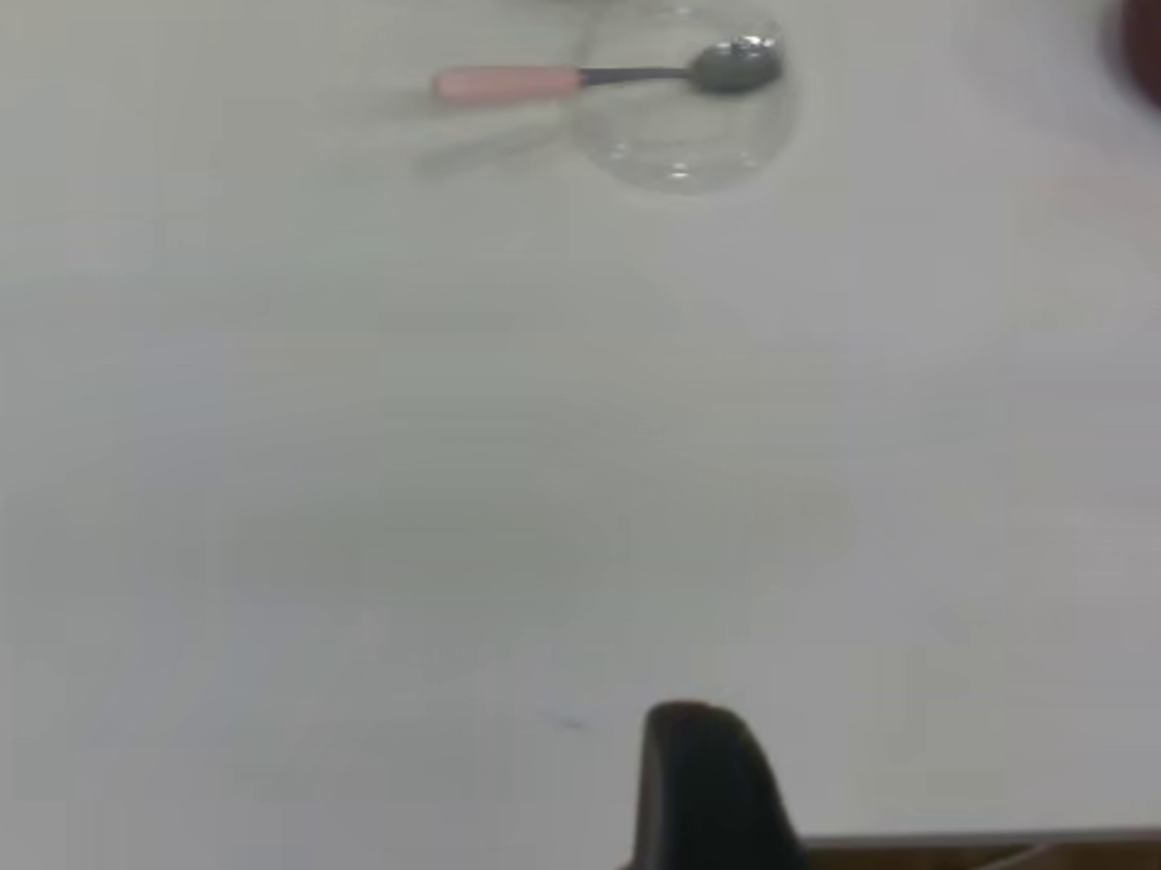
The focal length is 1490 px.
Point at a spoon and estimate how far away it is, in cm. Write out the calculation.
Pixel: (746, 64)
Opposite edges: (435, 75), (782, 64)
Size in pixels = √((782 − 435)² + (75 − 64)²) = 347 px
True size ≈ 13.3 cm
Distance from the camera = focal length × true size / size in pixels = 1490 × 13.3 / 347 = 57.1 cm
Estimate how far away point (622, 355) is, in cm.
52.9
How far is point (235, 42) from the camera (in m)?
0.589
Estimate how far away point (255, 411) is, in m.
0.521
